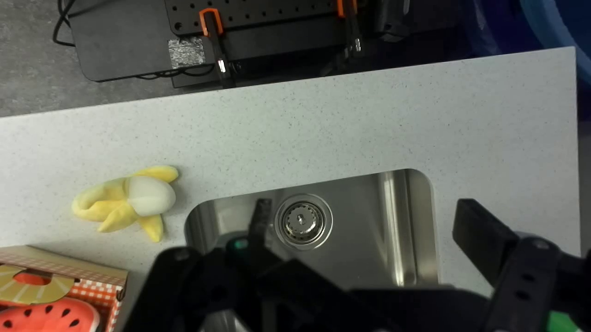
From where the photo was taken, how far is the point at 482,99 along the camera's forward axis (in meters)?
0.528

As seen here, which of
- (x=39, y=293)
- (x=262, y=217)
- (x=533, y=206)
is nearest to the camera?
(x=262, y=217)

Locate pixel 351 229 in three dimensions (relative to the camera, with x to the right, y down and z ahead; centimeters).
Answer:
(11.1, 12.7, 68.9)

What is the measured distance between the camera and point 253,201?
654 millimetres

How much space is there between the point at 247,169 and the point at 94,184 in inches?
8.22

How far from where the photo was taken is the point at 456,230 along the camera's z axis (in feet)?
0.525

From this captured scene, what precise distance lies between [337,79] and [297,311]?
1.463 feet

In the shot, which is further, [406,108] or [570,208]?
[570,208]

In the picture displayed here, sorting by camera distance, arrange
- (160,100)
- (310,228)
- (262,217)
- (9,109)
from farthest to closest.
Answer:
1. (9,109)
2. (310,228)
3. (160,100)
4. (262,217)

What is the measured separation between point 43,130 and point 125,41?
0.172 metres

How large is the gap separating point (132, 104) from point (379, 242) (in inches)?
20.31

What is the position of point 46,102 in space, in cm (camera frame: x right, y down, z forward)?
(-96.9, -25.3, 131.3)

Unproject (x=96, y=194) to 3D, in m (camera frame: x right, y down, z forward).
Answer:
(-0.235, 0.032, 0.398)

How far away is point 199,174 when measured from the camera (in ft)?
1.583

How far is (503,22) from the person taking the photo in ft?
2.005

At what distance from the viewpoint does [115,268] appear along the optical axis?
0.471 m

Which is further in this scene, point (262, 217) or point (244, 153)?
point (244, 153)

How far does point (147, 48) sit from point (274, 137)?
24.1cm

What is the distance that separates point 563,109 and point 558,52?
0.090m

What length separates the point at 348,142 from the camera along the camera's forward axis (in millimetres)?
507

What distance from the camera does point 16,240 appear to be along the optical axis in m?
0.462

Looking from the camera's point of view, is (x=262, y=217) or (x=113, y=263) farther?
(x=113, y=263)

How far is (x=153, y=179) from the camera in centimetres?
43.6
